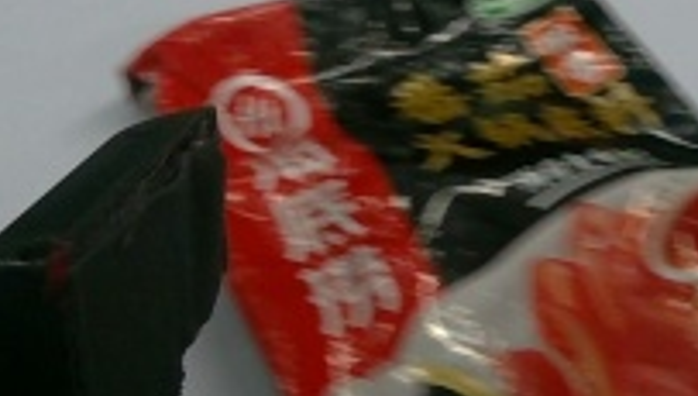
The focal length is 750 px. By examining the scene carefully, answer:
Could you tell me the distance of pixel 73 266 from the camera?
0.218 feet

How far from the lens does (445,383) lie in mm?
156

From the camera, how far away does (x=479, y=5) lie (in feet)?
0.762

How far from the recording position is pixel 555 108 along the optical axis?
212 mm

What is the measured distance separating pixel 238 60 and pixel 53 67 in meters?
0.070

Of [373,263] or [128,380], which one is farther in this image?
[373,263]

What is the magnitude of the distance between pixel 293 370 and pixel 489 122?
0.087 metres

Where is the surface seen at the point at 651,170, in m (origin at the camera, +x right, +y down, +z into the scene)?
(0.080, -0.007, 0.190)

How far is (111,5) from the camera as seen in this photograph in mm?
258

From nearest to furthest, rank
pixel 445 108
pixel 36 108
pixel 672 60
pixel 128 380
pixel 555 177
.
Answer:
pixel 128 380
pixel 555 177
pixel 445 108
pixel 36 108
pixel 672 60

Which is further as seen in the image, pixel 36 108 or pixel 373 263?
pixel 36 108

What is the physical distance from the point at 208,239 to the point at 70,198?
0.019 m

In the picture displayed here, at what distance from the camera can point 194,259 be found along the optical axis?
0.291 feet

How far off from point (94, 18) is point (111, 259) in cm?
20.2

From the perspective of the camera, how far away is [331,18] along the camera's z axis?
0.722ft

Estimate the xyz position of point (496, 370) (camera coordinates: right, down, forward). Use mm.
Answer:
(31, 36, 158)

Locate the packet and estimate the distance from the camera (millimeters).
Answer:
(524, 232), 178 millimeters

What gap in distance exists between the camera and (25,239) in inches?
2.74
